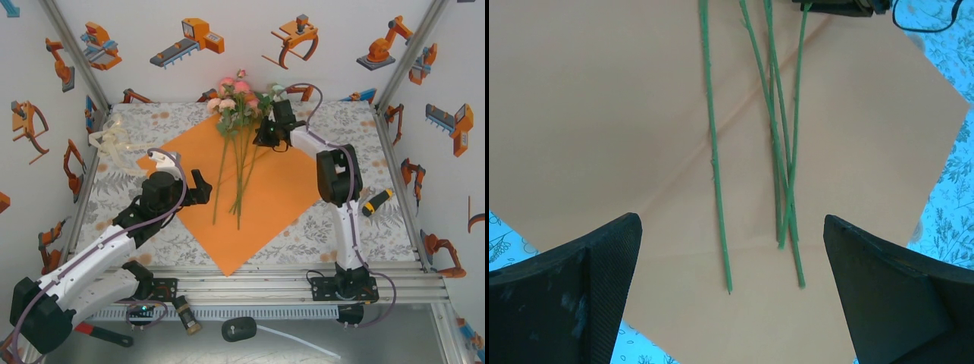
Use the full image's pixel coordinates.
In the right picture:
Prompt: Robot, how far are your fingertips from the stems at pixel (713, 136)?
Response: 18.6 centimetres

